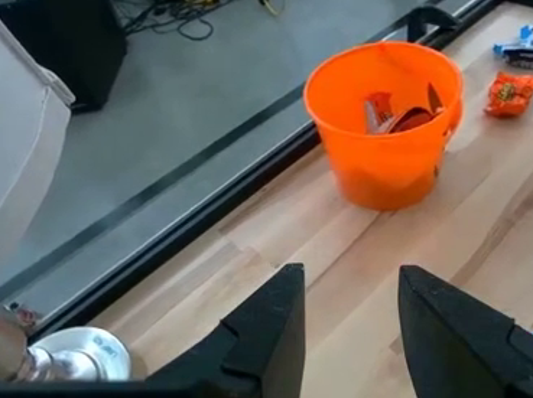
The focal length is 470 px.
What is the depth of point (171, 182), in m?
1.87
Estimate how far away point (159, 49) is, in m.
2.57
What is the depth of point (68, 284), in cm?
163.0
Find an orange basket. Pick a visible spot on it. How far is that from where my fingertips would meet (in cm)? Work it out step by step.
Where the fingertips would meet: at (353, 285), depth ≈ 11.0 cm
Orange basket: at (384, 163), depth ≈ 42.0 cm
Forward = object depth − fingertip depth = 42.0 − 11.0 = 31.0 cm
Right of the fingertips ≈ 5.7 cm
Down from the fingertips ≈ -5.5 cm
Distance = √(forward² + right² + down²) = √(31.0² + 5.7² + (-5.5)²) = 32.0 cm
